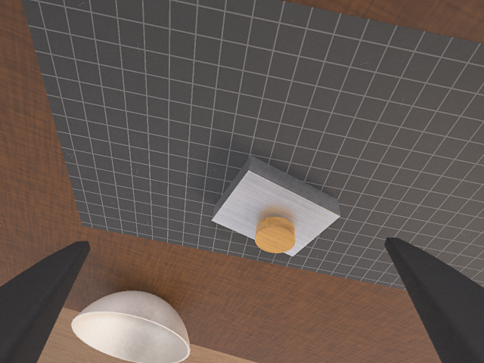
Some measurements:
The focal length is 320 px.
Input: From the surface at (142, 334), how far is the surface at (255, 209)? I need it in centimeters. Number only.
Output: 32.5
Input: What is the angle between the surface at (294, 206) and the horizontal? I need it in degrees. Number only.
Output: 0
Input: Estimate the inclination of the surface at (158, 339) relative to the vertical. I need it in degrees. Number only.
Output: 38
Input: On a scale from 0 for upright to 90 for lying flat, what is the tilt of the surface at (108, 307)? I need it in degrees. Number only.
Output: 19
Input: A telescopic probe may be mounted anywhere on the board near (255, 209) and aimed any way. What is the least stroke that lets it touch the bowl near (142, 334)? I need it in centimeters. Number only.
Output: 16.4
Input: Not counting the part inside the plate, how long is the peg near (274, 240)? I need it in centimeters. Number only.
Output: 1.2
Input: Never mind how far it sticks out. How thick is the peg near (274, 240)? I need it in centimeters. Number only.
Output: 3.4
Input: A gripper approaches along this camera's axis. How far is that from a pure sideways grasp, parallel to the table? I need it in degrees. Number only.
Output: 48
